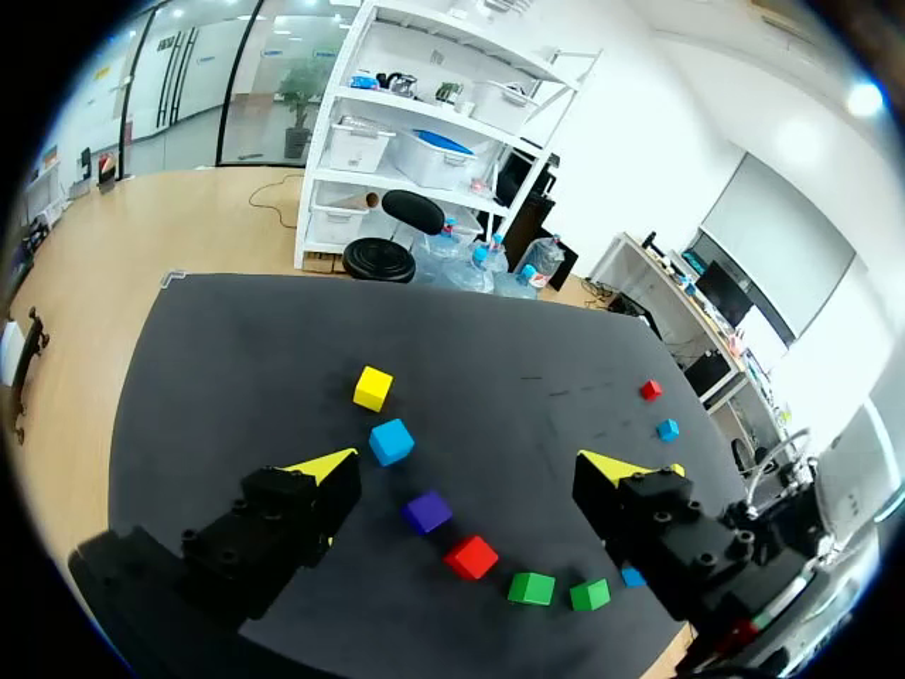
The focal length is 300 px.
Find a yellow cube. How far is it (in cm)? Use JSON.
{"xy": [372, 388], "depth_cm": 27.6}
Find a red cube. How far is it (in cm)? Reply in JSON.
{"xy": [473, 558], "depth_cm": 20.2}
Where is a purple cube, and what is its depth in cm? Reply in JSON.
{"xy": [426, 509], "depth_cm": 21.8}
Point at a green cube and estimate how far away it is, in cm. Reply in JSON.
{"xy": [532, 587], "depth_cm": 19.6}
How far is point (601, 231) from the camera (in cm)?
235.5
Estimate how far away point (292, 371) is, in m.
0.276
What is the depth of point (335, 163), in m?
1.061
